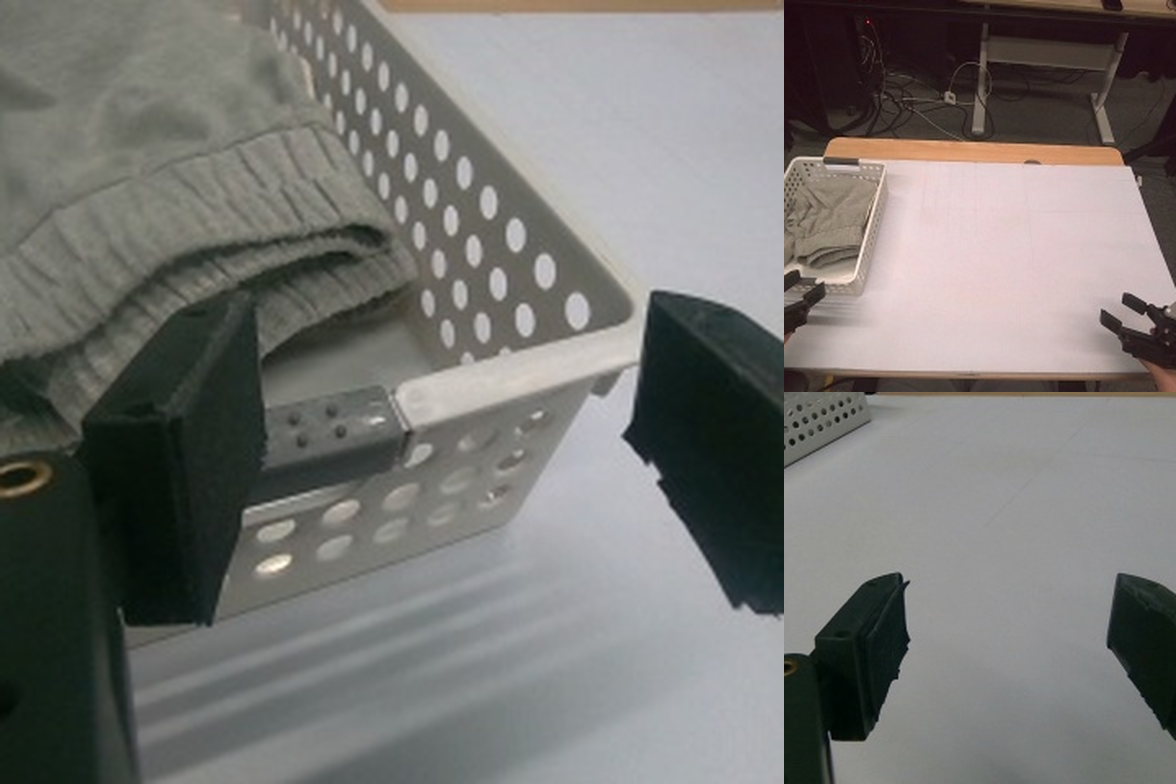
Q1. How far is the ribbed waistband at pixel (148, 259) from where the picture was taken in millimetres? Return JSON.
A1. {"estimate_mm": 173}

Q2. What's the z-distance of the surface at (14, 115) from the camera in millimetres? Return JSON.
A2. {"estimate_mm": 229}

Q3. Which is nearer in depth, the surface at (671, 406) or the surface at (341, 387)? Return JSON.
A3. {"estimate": "surface at (671, 406)"}

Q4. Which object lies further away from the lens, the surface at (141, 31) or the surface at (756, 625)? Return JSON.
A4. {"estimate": "surface at (141, 31)"}

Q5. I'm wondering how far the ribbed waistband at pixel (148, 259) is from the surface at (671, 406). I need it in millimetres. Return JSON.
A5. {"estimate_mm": 127}

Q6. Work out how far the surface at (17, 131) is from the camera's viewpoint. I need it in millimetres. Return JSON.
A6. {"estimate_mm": 222}

